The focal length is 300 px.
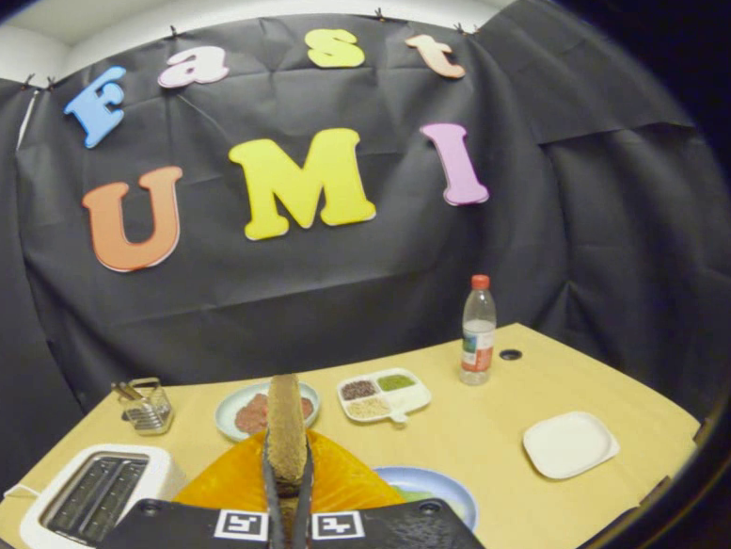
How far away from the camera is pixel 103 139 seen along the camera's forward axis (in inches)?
23.22

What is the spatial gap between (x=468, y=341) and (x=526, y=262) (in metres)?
0.646

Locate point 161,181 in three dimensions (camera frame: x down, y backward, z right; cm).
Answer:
(-32.3, -67.8, -55.5)

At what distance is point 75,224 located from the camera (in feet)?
1.882

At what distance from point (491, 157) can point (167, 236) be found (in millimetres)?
1094

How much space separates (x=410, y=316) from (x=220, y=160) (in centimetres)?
76.0

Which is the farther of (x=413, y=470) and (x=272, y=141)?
(x=272, y=141)

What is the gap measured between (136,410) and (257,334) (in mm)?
418

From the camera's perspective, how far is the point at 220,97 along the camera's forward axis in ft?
2.299

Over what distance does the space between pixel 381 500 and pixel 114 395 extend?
0.849 meters

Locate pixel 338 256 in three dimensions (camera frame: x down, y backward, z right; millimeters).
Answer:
(-56, -832, -74)

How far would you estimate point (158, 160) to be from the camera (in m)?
0.669

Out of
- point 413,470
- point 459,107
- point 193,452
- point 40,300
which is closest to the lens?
point 413,470

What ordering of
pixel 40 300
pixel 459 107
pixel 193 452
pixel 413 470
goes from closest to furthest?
pixel 413 470 < pixel 193 452 < pixel 40 300 < pixel 459 107

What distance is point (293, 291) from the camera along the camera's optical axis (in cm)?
79.7

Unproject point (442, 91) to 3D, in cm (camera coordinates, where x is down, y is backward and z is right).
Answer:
(-76.6, -88.8, 33.1)

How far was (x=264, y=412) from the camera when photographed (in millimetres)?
496

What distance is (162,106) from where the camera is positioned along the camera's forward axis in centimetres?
64.6

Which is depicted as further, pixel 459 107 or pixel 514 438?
pixel 459 107

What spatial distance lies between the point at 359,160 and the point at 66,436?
3.688ft

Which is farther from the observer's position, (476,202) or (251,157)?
(476,202)

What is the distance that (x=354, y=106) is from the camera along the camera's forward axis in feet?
2.695

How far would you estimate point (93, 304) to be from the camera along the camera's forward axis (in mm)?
599
